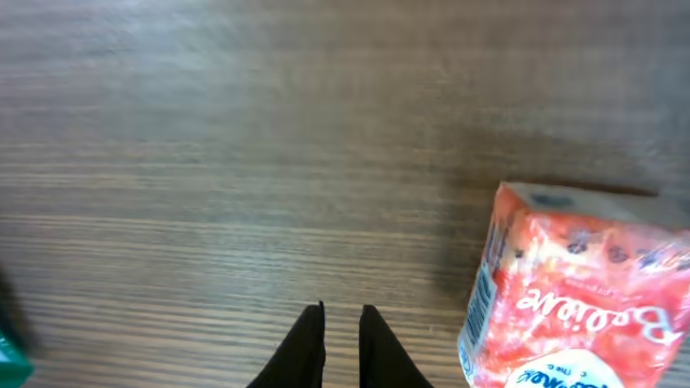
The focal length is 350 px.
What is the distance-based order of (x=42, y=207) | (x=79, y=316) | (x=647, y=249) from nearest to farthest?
(x=647, y=249) < (x=42, y=207) < (x=79, y=316)

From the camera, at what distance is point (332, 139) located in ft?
0.394

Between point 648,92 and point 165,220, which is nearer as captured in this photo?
point 648,92

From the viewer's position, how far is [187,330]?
0.561ft

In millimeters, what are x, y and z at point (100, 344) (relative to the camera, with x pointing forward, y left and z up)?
(187, 130, -82)

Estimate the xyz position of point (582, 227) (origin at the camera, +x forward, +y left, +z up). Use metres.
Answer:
(0.080, -0.056, -0.008)

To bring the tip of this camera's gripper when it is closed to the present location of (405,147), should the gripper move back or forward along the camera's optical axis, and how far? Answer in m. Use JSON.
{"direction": "forward", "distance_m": 0.022}

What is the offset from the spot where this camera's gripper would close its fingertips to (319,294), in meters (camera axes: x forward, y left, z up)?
(0.053, 0.009, -0.008)

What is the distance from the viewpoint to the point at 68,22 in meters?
0.119

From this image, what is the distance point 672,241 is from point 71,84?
0.189 meters

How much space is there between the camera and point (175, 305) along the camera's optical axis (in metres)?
0.165

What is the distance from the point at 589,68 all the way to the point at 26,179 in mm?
216

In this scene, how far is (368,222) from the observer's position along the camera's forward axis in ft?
0.427

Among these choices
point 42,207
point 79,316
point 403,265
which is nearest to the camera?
point 403,265

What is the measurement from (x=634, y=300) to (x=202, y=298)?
15.6 cm

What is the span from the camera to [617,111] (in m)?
0.101

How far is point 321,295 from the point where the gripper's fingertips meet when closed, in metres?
0.054

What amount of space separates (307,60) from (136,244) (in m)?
0.112

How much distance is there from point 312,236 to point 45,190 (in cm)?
12.0

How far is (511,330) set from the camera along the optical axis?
0.088m

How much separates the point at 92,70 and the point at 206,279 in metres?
0.093

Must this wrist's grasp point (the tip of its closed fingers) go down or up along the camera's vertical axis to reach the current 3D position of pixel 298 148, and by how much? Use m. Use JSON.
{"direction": "up", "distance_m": 0.051}

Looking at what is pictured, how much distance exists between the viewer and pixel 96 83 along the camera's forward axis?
0.127 m

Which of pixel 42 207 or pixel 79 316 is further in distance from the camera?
pixel 79 316

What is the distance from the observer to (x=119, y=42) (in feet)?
0.391

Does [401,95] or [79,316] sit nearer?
[401,95]

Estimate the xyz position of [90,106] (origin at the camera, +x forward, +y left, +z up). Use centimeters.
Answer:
(13.1, 9.5, 3.3)
